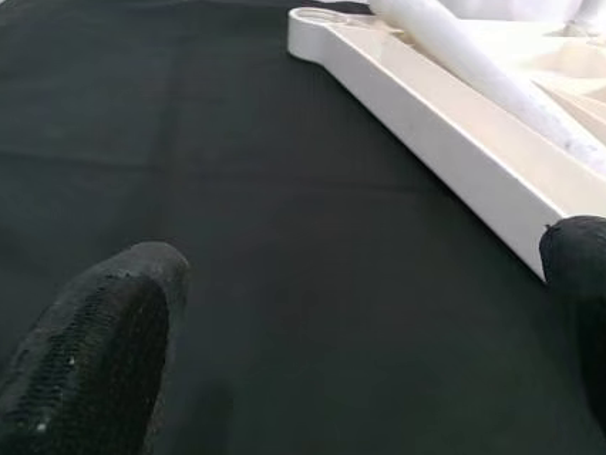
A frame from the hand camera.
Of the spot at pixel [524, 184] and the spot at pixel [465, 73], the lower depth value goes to the spot at pixel [524, 184].
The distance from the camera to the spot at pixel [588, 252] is 84 mm.
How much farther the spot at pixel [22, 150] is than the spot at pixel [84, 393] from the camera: 235 mm.
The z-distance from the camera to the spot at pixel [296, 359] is 206 mm.
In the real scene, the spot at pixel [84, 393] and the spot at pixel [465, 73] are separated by 306 mm, point to point.
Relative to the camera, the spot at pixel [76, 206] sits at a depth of 264 mm.
